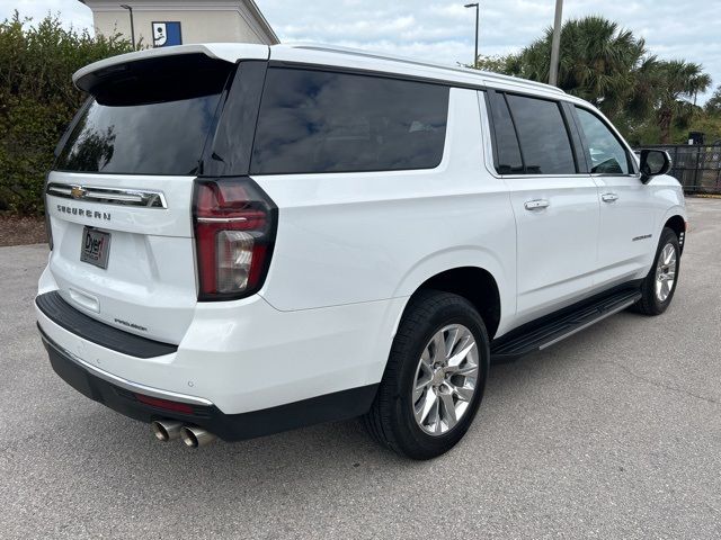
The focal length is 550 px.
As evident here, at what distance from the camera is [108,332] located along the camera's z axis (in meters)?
2.33

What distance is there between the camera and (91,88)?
2707 millimetres

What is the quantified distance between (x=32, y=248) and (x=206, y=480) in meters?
6.98

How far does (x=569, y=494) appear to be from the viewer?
2494 millimetres

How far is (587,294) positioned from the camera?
13.0 ft

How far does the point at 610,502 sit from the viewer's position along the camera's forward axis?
2436 millimetres

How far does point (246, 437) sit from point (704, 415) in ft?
8.94

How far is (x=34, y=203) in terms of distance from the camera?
9016 mm

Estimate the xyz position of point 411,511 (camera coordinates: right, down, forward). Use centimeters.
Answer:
(22, 105, 239)

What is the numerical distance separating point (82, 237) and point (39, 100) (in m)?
7.65

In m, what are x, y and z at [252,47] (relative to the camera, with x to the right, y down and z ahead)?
(-0.41, -0.84, 2.08)

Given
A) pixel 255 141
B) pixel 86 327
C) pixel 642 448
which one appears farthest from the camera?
pixel 642 448

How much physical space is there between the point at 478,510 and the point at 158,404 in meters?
1.42

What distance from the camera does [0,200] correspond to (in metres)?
8.95

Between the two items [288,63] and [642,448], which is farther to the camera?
[642,448]

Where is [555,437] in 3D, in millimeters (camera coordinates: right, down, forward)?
(1061, 908, 2990)

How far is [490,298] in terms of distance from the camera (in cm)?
307

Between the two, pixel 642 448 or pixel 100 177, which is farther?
pixel 642 448

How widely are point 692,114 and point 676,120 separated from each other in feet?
2.38

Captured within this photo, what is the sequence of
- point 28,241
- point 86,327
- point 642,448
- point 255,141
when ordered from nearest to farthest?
point 255,141
point 86,327
point 642,448
point 28,241

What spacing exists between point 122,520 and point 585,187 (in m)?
3.28

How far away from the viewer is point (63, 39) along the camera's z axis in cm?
912
